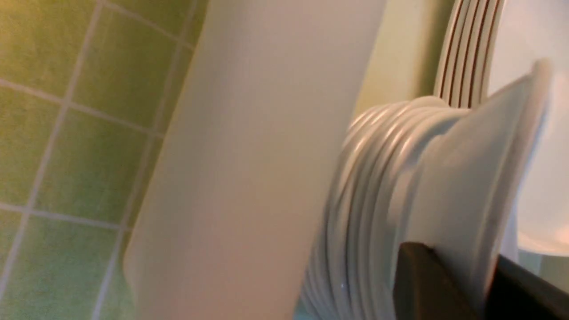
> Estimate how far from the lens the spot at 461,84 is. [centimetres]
About 28.2 centimetres.
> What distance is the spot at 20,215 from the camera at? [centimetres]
About 17.0 centimetres.
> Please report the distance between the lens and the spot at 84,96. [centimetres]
About 18.1 centimetres.
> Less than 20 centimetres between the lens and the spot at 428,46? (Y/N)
N.
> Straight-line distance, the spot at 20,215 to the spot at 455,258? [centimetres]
About 17.0 centimetres.
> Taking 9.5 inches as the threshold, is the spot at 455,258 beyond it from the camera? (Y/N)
N.
